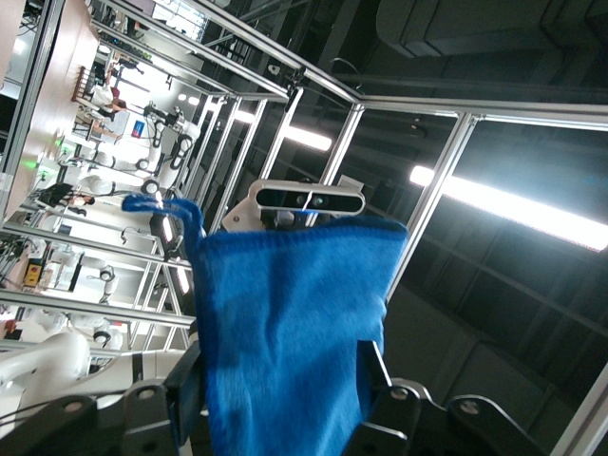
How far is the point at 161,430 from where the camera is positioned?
9.1 centimetres

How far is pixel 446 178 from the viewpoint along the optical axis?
41.86 inches

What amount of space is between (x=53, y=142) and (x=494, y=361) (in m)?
2.631

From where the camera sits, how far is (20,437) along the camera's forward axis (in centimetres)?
9.5

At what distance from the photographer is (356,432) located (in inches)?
3.53

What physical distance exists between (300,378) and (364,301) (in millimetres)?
41

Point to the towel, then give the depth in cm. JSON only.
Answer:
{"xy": [285, 324], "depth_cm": 14.6}

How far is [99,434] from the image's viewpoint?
0.104 m

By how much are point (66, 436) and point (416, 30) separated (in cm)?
334.7

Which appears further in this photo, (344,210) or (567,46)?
(567,46)

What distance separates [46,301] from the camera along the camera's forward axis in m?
1.236

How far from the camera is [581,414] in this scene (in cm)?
66.2

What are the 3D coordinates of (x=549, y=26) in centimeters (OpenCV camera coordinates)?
(136.9, -116.3, 206.2)

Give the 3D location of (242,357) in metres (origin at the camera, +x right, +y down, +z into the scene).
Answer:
(-0.024, 0.047, 0.137)

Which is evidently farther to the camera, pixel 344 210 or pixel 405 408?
pixel 344 210

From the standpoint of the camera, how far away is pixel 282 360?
145 millimetres

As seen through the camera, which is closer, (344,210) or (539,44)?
(344,210)

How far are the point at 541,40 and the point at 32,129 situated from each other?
8.861 ft
